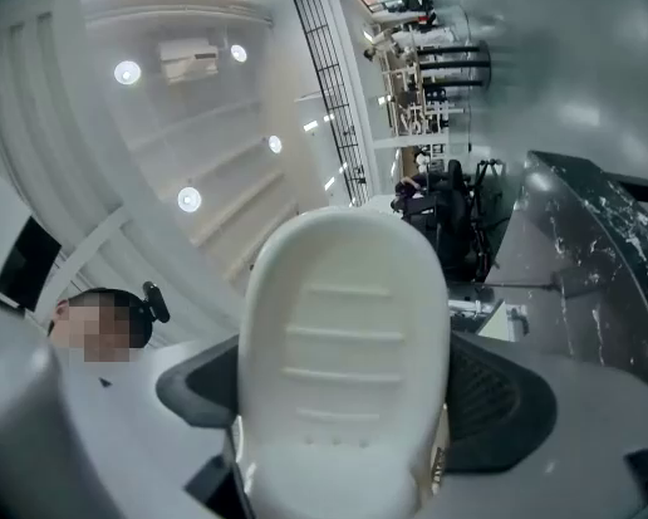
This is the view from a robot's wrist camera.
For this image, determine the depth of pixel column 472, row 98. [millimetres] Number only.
1666
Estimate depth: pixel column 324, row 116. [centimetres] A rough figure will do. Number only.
558
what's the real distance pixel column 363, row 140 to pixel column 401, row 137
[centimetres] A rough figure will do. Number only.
122
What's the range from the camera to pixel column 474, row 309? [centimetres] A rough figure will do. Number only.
50
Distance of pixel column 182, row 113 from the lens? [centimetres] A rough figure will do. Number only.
333
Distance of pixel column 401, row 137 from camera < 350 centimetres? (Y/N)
N
